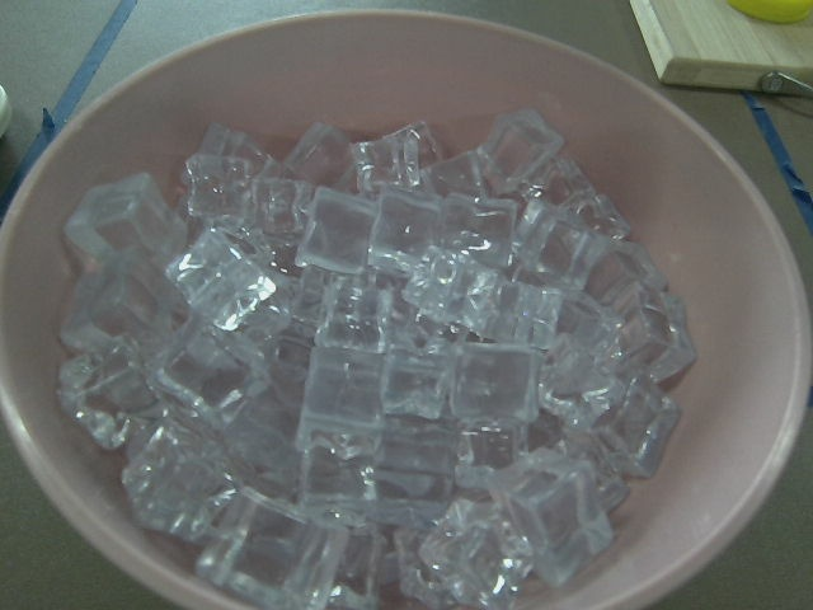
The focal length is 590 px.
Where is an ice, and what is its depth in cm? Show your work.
Pixel: (275, 558)
Edge pixels: (219, 532), (332, 580)
Apparent size = sqrt((332 - 219)**2 + (580 - 532)**2) = 123 px
Physical size ~ 2.7 cm
Depth = focal length * physical size / apparent size = 590 * 2.7 / 123 = 13.0 cm
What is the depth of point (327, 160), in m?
0.21
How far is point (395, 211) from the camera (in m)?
0.20
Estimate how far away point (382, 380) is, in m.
0.17
